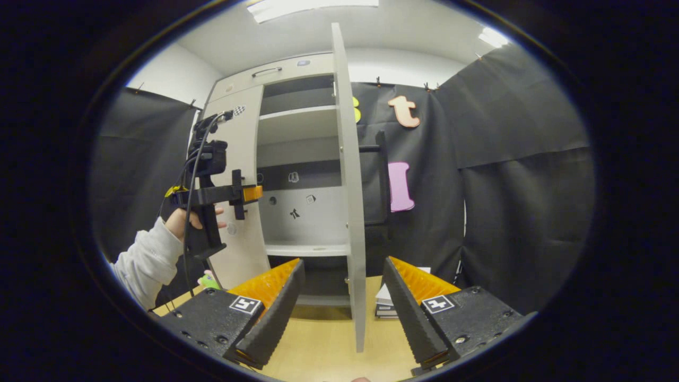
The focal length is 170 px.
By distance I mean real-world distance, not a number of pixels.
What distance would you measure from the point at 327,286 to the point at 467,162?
3.524 ft

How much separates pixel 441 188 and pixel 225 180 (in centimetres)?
108.1

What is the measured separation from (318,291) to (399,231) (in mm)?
599

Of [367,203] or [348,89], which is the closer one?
[348,89]

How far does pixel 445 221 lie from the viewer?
2.999 ft

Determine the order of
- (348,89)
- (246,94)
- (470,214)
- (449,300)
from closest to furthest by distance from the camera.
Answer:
(449,300) → (348,89) → (246,94) → (470,214)

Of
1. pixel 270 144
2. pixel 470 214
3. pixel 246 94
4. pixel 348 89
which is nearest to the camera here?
pixel 348 89

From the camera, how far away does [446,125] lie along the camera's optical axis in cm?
91.0

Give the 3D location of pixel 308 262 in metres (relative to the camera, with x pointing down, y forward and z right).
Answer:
(0.320, 0.653, -0.135)

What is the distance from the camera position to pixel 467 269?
0.835 meters

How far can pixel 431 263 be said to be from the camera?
922mm

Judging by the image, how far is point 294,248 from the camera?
465 millimetres

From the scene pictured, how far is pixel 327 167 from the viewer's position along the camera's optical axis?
2.121 ft

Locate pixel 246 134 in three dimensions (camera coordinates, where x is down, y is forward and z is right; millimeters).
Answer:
(-196, 402, -266)

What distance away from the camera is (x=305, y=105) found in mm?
587

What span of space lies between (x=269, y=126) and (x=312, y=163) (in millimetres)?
238

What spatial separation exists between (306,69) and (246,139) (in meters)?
0.315

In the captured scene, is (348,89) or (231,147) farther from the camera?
(231,147)

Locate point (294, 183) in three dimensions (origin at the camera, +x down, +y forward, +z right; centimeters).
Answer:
(-5.3, 65.3, -18.2)

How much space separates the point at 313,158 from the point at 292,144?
118 mm

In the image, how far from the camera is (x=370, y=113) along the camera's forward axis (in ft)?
2.973

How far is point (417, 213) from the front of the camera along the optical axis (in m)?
0.915

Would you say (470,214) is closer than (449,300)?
No
